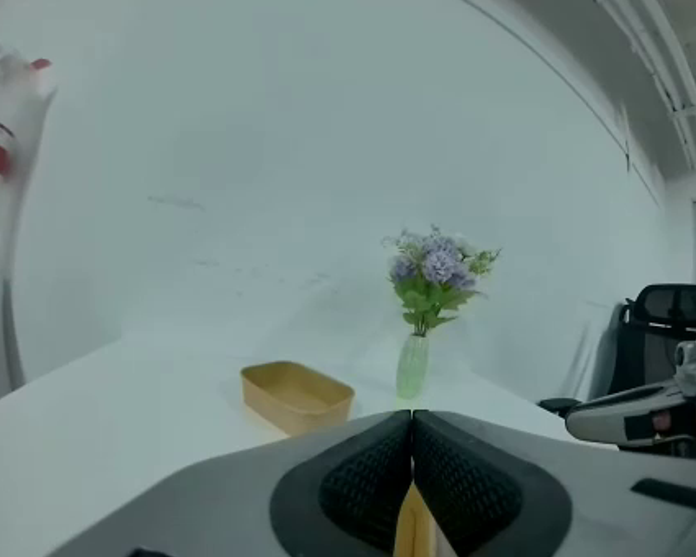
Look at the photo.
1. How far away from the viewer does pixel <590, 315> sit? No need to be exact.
about 82 centimetres
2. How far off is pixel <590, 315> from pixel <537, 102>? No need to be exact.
about 103 centimetres
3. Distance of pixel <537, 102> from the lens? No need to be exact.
about 72 centimetres
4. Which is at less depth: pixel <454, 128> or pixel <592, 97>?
pixel <454, 128>
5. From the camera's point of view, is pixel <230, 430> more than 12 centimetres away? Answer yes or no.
yes
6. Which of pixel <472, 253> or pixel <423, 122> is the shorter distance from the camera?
pixel <472, 253>
